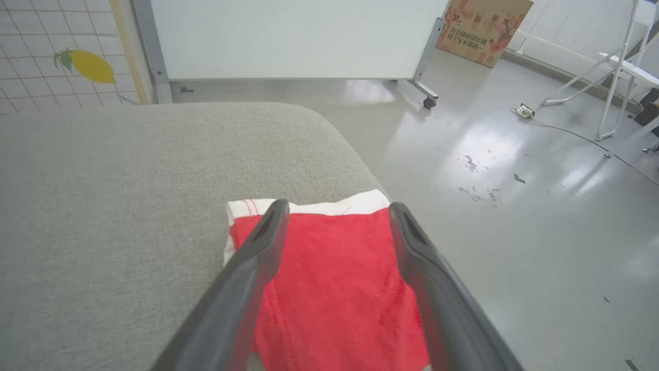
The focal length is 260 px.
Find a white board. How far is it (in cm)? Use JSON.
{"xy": [229, 39], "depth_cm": 83.1}
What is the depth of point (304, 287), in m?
0.17
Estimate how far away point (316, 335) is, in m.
0.15
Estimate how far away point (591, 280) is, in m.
0.67
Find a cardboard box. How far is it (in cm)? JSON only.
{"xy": [484, 21], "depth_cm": 175.9}
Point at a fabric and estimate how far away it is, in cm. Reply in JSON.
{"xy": [340, 321], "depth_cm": 16.2}
